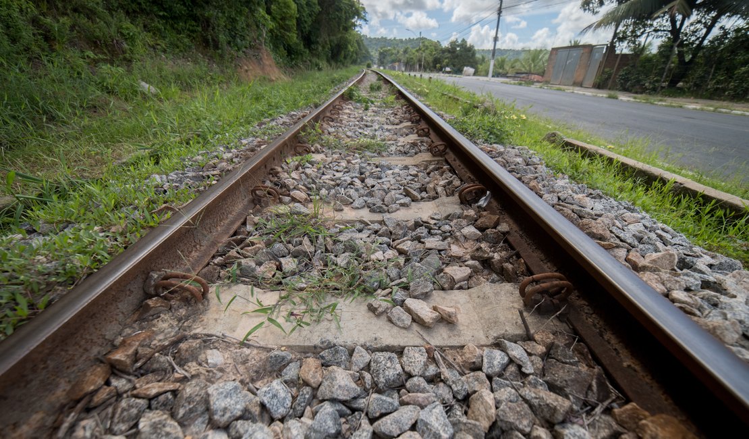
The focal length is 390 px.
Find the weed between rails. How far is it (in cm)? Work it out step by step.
Position in the image: (308, 269)
Opposite edges: (233, 280), (384, 262)
Apparent size = sqrt((384 - 233)^2 + (280 - 262)^2) = 152 px
Physical size: about 39.0 cm
Distance = focal length * physical size / apparent size = 390 * 39.0 / 152 = 100.1 cm
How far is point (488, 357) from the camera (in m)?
0.949
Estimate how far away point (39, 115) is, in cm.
118.4
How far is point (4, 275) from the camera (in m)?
0.953
